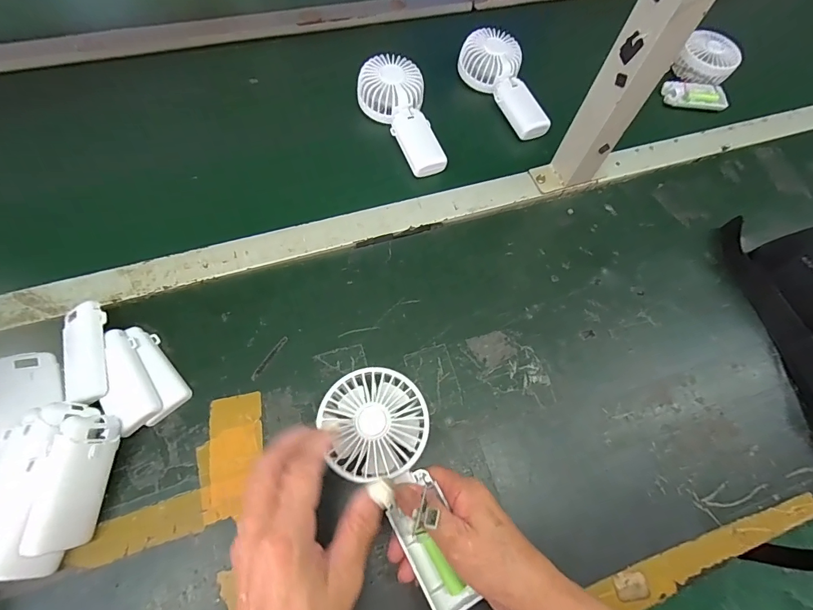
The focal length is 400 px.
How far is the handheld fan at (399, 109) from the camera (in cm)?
51.9
